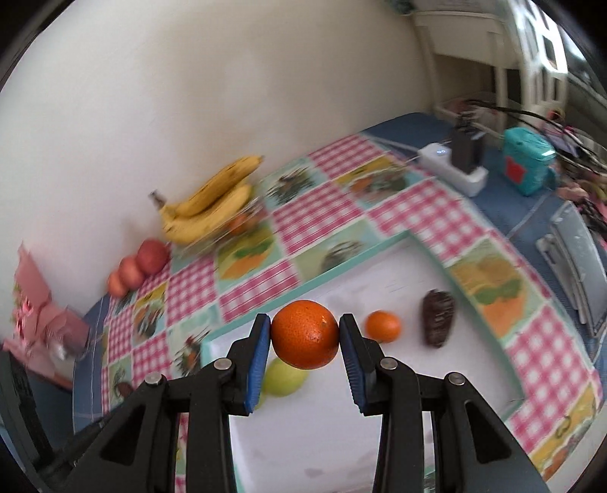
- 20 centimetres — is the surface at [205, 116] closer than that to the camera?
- No.
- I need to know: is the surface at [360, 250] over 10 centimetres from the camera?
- Yes.
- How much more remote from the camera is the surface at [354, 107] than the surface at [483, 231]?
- Approximately 19.3 centimetres.
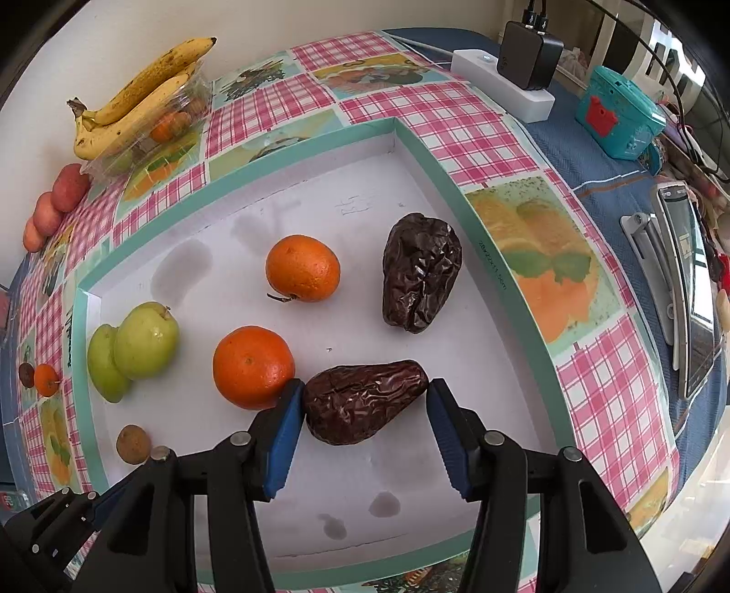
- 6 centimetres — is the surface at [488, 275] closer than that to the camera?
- No.
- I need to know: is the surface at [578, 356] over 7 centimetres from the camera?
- Yes.
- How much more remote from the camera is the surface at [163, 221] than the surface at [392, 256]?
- Approximately 2.9 centimetres.
